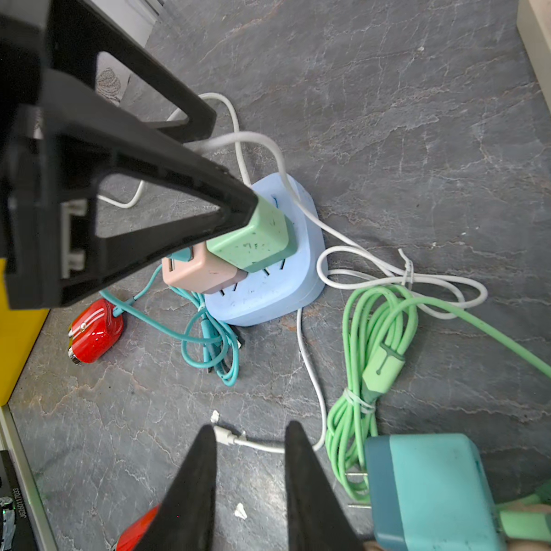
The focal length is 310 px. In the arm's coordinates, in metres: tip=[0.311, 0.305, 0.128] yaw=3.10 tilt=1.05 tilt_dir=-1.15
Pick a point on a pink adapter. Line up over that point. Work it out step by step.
Pink adapter: at (202, 272)
Going straight down, the gripper lands at: (356, 434)
Gap right in the picture ≈ -0.068 m
Gap up in the picture ≈ 0.085 m
Picture right, in the arm's axes = (cos(yaw), sin(yaw)) = (cos(3.10), sin(3.10)) = (-0.999, 0.042)
Picture up, in the arm's axes = (-sin(yaw), cos(yaw)) = (-0.042, -0.999)
Move = gap right × picture right + gap up × picture up = -0.068 × (-0.999, 0.042) + 0.085 × (-0.042, -0.999) = (0.064, -0.088) m
Target = tip + move = (0.311, 0.305) + (0.064, -0.088) = (0.375, 0.217) m
Distance to move = √(0.064² + (-0.088)²) = 0.109 m
Lined up before moving (within 0.02 m)? 0.109 ≥ 0.02, so no
